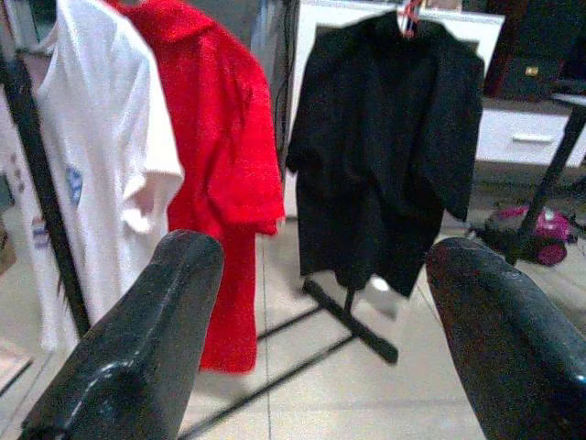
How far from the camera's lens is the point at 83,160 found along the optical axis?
429mm

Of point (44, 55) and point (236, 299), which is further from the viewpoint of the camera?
point (236, 299)

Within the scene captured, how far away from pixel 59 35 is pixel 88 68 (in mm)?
40

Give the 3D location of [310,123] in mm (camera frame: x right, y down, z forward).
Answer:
(31, -209, 787)

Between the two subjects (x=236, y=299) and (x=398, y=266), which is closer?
(x=236, y=299)

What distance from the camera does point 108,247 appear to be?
0.47 meters

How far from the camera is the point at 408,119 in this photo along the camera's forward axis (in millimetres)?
752

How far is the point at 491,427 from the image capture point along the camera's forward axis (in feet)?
0.24

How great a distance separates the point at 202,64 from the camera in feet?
1.33

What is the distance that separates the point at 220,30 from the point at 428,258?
37.6 cm

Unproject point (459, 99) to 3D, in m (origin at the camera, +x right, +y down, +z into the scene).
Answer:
(0.316, -0.239, 0.719)

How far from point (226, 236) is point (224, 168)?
0.11 m

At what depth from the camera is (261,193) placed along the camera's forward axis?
458mm

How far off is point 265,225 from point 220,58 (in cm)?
20.3

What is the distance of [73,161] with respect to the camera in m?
0.43

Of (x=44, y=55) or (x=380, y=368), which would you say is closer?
(x=44, y=55)

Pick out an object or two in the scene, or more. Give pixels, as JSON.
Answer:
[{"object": "reddish hanger", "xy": [409, 14]}]

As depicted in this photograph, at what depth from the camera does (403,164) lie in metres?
0.79
